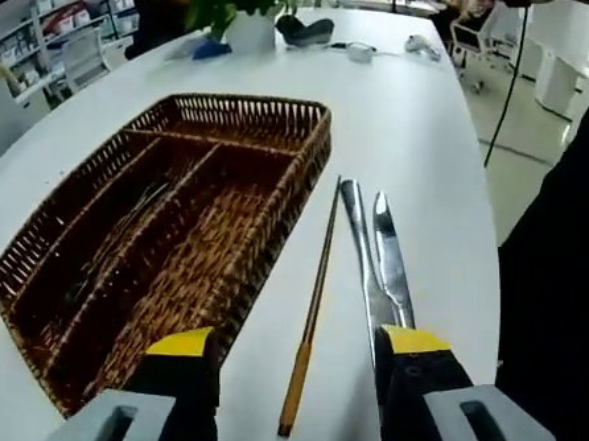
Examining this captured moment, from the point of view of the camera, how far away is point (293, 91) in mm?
435

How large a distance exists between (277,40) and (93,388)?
0.923 metres

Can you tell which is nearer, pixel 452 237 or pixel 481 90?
pixel 452 237

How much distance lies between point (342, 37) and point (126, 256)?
2.841ft

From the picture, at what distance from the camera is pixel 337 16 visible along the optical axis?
1.119m

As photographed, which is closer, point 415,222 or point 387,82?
point 415,222

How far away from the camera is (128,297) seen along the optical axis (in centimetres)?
18.2

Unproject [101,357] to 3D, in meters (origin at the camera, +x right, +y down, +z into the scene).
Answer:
(-0.146, 0.106, 0.155)

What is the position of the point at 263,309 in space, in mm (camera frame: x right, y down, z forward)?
(-22, 64, 191)

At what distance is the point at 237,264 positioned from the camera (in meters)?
0.161

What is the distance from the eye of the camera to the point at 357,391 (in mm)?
148

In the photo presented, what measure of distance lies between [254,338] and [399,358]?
0.116 meters

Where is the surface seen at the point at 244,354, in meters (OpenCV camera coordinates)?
(-0.032, 0.090, 0.169)

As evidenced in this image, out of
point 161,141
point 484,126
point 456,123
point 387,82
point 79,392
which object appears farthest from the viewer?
point 484,126

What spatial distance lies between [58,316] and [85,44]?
2.761 metres

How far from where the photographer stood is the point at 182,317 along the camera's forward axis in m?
0.183

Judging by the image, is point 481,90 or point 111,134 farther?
point 481,90

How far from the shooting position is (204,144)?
26.0 cm

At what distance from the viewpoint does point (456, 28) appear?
5.916 ft

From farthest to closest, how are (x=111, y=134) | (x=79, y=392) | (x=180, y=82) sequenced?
(x=180, y=82), (x=111, y=134), (x=79, y=392)

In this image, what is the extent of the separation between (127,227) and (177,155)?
0.098m

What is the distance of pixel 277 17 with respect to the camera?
0.634m

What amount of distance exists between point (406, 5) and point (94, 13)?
384.3cm
